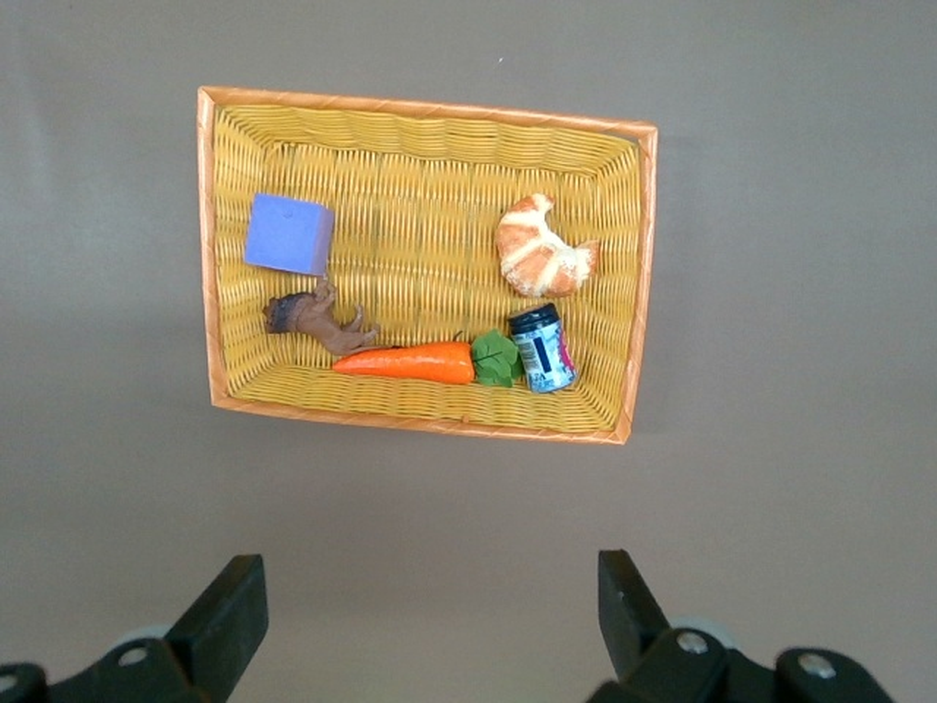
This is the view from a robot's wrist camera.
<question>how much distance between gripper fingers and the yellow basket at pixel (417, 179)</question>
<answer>44.1 cm</answer>
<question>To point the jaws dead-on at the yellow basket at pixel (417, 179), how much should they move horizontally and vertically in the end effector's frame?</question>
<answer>left by 3.7 cm / up by 18.1 cm</answer>
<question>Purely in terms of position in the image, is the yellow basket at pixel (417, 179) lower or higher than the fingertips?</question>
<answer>higher</answer>
